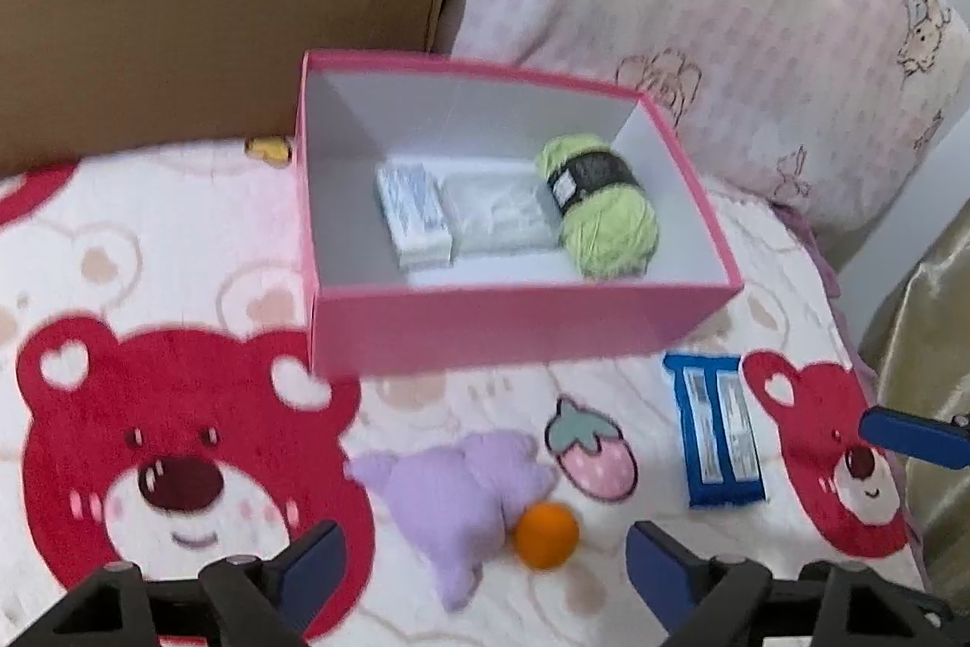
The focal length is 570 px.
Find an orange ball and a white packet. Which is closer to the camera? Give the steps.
Orange ball: at (547, 534), depth: about 33.5 cm
White packet: at (416, 216), depth: about 40.7 cm
Depths: 33.5 < 40.7
Closer: orange ball
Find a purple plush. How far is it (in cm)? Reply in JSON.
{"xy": [452, 499], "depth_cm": 32.7}
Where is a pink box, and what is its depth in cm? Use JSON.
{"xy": [513, 318], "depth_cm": 33.5}
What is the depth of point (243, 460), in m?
0.327
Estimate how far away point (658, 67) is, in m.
0.443
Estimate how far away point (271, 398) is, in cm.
34.9
